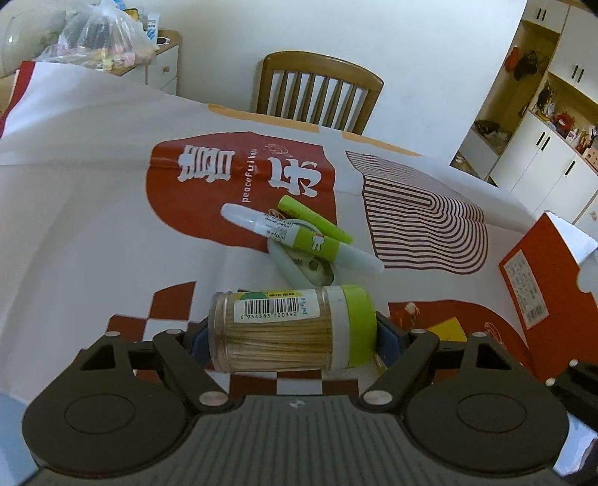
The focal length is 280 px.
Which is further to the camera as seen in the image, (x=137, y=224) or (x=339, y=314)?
(x=137, y=224)

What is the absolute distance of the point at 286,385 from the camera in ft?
0.578

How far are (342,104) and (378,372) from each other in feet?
3.481

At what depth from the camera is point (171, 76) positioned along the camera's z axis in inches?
31.07

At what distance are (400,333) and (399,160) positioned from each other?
0.397m

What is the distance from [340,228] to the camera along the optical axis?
28.9 cm

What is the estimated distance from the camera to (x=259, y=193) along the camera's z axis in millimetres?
291

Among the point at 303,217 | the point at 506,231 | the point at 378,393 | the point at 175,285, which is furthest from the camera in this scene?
the point at 506,231

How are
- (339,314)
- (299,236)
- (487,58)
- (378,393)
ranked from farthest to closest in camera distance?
(487,58) → (299,236) → (339,314) → (378,393)

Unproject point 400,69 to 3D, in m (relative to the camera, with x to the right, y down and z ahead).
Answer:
(0.410, -0.709, 0.879)

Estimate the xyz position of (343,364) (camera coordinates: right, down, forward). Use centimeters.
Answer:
(2.2, 5.3, 12.0)

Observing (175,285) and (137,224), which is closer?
(175,285)

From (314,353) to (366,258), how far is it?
5.01 inches

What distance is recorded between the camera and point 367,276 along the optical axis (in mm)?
256

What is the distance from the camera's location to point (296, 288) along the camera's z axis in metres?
0.225

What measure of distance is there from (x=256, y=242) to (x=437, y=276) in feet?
0.632

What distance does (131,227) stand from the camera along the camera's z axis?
0.746 feet

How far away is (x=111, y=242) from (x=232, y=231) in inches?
4.52

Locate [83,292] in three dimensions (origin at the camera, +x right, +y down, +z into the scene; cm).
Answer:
(-17.2, 3.5, 17.6)

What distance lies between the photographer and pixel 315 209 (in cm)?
29.8

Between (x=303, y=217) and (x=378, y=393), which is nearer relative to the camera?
(x=378, y=393)

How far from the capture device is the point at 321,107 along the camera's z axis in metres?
1.007

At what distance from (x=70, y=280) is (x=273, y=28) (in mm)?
1003
